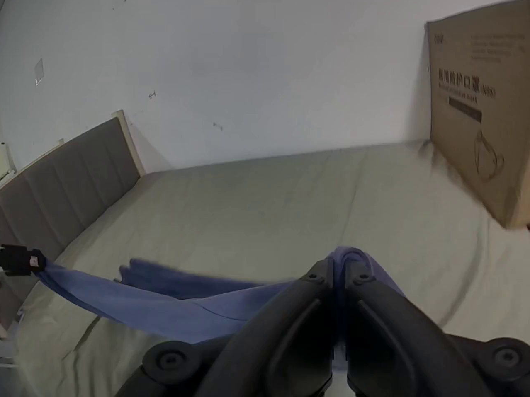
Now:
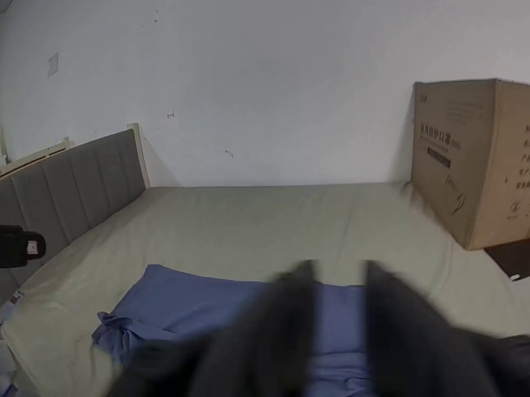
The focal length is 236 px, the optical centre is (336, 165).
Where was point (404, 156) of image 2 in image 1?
[422, 110]
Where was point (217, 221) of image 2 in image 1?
[204, 206]
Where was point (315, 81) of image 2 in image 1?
[306, 30]
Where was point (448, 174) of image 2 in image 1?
[478, 129]
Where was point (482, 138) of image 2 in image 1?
[526, 79]
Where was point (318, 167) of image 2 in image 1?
[320, 130]
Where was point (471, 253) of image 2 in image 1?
[513, 233]
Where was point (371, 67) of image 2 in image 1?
[372, 7]
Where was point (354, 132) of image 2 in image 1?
[359, 85]
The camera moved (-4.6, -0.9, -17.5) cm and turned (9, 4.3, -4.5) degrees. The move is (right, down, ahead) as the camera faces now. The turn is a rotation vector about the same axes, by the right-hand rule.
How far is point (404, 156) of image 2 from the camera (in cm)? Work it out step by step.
In image 1: (422, 110)
Lens distortion: small
Corrected for the turn = (422, 110) rotated by (-9, -4.3, 4.5) degrees = (403, 155)
Shift in x = 403 - 404 = -1 px, too small to triangulate
Depth: about 116.9 cm
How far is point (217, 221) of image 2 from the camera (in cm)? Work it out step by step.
In image 1: (204, 206)
Lens distortion: too large to triangulate
Depth: about 79.4 cm
